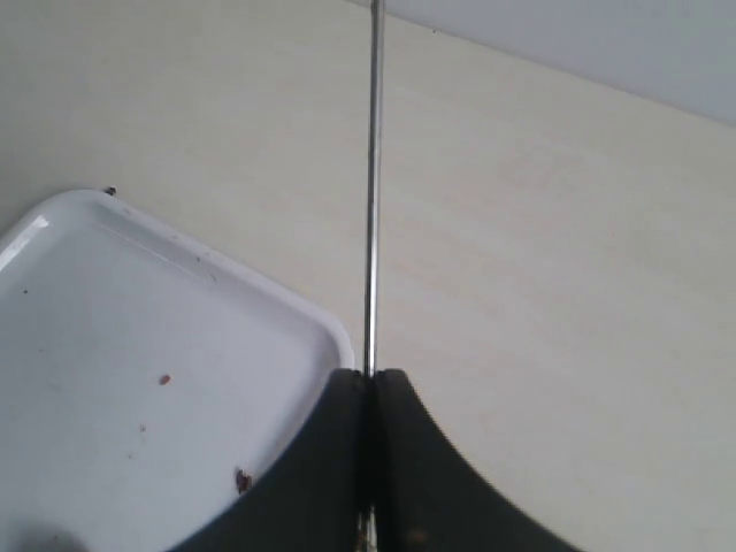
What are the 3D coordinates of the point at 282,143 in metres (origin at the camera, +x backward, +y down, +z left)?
(-0.323, -0.063, 0.048)

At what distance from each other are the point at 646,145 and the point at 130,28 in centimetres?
33.0

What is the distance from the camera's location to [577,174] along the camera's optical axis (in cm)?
29.9

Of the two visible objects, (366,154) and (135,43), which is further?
(135,43)

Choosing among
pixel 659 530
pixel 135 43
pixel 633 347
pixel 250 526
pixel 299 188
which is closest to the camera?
pixel 250 526

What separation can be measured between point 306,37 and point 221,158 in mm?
107

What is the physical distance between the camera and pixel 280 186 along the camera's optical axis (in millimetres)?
306

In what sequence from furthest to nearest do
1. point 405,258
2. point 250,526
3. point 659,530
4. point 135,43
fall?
point 135,43, point 405,258, point 659,530, point 250,526

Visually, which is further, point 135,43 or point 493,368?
point 135,43

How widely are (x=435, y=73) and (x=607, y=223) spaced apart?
137 mm

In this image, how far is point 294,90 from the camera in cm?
34.3

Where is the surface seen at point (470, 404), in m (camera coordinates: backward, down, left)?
(-0.242, 0.064, -0.045)

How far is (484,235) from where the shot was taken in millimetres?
284

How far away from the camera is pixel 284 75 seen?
35.0cm

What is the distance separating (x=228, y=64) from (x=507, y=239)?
20.7 centimetres

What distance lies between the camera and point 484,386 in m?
0.246

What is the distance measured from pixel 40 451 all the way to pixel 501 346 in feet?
0.665

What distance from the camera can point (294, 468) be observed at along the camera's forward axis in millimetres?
79

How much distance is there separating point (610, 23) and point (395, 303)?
18.5 centimetres

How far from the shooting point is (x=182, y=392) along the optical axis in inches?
9.80

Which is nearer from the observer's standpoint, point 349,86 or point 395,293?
point 395,293

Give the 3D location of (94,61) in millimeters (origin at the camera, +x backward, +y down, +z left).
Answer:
(-368, -123, 174)

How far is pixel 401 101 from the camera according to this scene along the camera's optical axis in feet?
1.093
